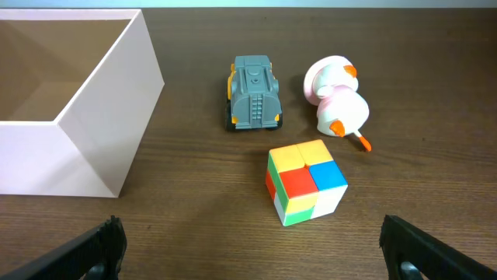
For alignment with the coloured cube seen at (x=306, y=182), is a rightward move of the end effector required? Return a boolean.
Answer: true
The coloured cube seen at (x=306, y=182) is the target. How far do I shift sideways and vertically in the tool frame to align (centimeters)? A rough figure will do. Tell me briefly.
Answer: Shift 5 cm right and 4 cm down.
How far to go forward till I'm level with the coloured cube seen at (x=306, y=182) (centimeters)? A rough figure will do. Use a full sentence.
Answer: In the pointing direction, the distance still to close between the jaws and the coloured cube seen at (x=306, y=182) is 9 cm.
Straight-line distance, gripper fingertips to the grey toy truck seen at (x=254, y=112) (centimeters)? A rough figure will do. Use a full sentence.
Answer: From the end effector fingertips to the grey toy truck seen at (x=254, y=112) it is 17 cm.
